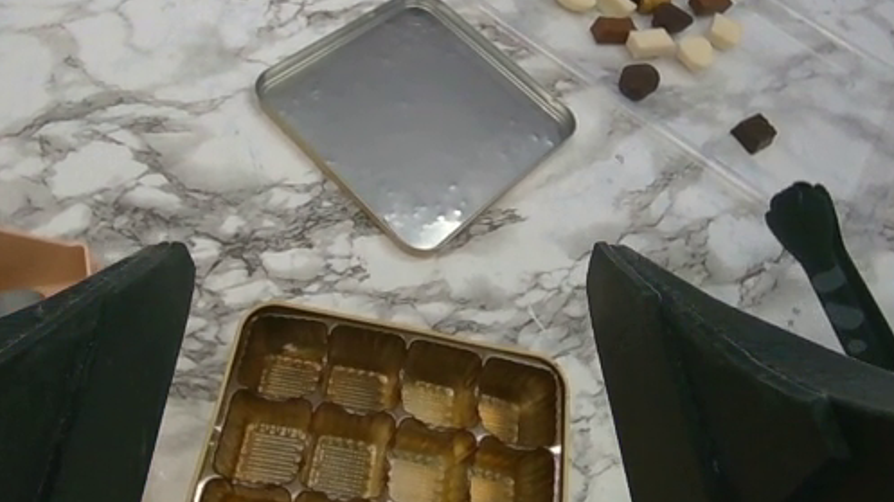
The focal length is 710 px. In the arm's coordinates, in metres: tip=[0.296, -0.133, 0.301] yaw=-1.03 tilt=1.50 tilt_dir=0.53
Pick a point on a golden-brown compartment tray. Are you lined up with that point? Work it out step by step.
Golden-brown compartment tray: at (384, 459)
Where the gripper would land if it went straight down: (308, 492)
Error right in the picture ≈ 0.037 m
Error up in the picture ≈ 0.020 m
Picture right, in the arm's axes = (cos(yaw), sin(yaw)) = (cos(-1.03), sin(-1.03)) = (0.515, -0.857)
Picture up, in the arm's axes = (-sin(yaw), cos(yaw)) = (0.857, 0.515)
Move = error right · picture right + error up · picture up = 0.037 · (0.515, -0.857) + 0.020 · (0.857, 0.515) = (0.036, -0.021) m
New position = tip + move = (0.296, -0.133) + (0.036, -0.021) = (0.332, -0.154) m
Distance to move = √(0.036² + (-0.021)²) = 0.042 m
Lined up (within 0.02 m)? 0.042 ≥ 0.02, so no
